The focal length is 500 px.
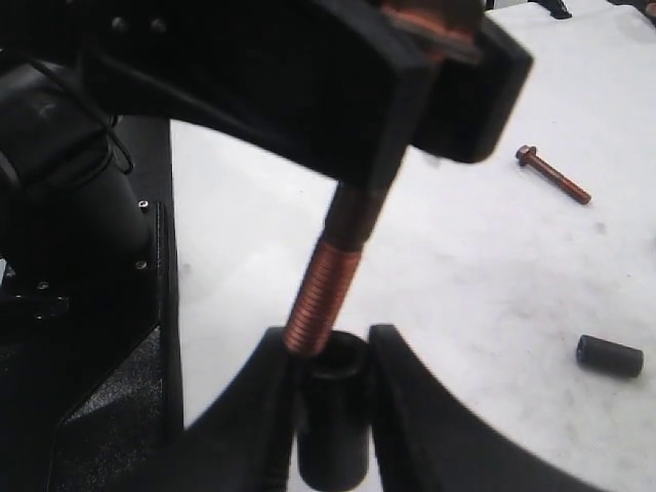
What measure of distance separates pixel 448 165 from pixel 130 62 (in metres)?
0.390

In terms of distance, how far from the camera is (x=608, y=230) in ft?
1.311

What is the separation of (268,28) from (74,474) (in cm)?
29.7

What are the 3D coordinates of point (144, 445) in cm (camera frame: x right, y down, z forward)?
(-10.9, 13.0, 29.8)

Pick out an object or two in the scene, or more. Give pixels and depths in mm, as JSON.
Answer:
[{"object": "black sleeve", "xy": [334, 414], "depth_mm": 107}]

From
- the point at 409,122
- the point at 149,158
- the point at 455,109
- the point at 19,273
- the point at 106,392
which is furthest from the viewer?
the point at 149,158

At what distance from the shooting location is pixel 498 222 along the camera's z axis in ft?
1.356

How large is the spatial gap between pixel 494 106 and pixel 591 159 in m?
0.422

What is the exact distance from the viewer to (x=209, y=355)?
1.129ft

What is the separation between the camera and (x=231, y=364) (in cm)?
33.8

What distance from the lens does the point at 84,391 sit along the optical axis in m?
0.325

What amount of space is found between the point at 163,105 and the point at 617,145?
0.477 m

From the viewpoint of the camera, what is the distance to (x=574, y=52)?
1.964 ft

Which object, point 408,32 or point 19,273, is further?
point 19,273

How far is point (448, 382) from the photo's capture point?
0.318 meters

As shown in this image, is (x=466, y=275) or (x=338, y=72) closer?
(x=338, y=72)

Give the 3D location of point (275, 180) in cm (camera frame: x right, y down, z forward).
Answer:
(-5.1, -4.1, 47.1)

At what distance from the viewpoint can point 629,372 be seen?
308mm
